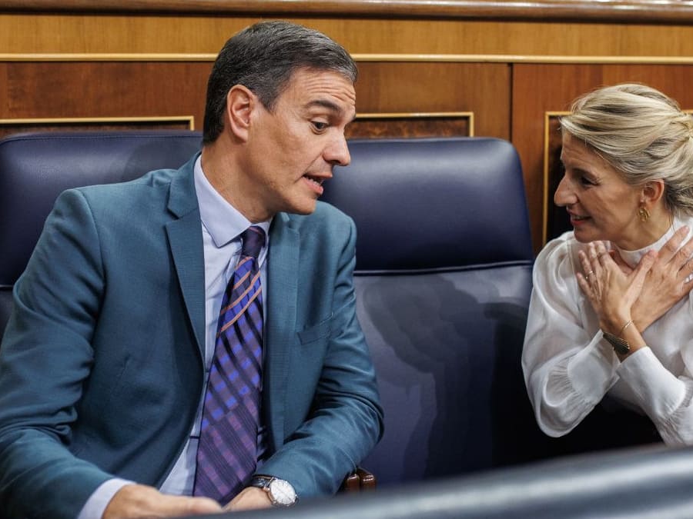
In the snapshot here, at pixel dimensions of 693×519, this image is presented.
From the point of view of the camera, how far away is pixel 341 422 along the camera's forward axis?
1435 millimetres

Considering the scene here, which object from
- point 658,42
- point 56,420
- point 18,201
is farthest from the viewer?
point 658,42

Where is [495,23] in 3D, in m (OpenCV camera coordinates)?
(0.32, -0.51, 2.03)

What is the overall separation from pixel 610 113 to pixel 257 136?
0.60 m

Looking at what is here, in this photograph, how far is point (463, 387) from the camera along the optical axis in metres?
1.80

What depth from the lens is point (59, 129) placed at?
5.80 ft

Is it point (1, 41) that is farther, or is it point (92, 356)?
point (1, 41)

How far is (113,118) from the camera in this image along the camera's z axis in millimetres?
1796

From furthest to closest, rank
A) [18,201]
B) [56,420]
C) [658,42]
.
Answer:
[658,42] → [18,201] → [56,420]

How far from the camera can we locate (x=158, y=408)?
4.48 ft

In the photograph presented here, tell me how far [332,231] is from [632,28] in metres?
1.03

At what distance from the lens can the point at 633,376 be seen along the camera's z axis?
152 cm

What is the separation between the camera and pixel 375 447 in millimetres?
1735

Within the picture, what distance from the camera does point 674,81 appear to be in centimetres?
217

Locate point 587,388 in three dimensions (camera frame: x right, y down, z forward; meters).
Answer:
(0.41, 0.22, 1.60)

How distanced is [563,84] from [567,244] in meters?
0.52

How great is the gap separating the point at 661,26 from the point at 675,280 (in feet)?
2.70

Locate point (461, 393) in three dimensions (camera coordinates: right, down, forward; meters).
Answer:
(0.22, 0.25, 1.80)

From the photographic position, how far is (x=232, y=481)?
1388 millimetres

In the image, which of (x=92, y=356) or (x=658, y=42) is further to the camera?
(x=658, y=42)

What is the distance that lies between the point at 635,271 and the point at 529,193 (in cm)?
53

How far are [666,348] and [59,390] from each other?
0.98 m
